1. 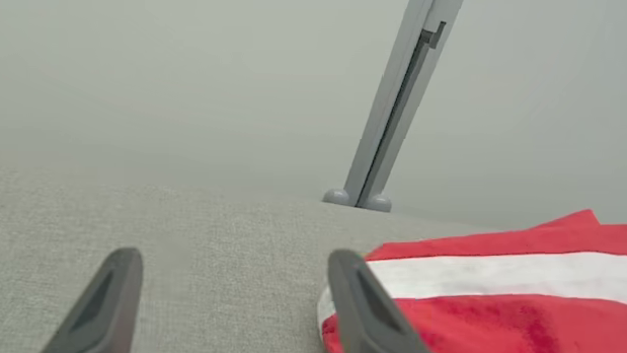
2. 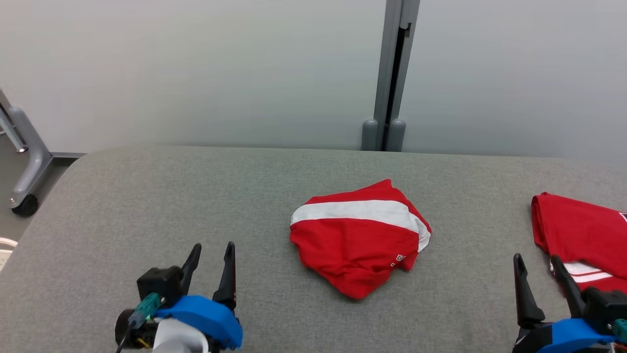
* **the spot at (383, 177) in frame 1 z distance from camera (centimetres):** 78.3
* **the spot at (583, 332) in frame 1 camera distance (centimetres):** 23.6
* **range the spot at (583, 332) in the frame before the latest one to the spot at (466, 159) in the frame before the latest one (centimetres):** 56.7
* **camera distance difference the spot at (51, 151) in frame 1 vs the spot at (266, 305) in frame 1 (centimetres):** 38.7
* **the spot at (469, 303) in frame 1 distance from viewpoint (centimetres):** 25.2
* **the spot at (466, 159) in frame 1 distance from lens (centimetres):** 78.5
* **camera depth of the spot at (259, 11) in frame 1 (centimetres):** 64.6
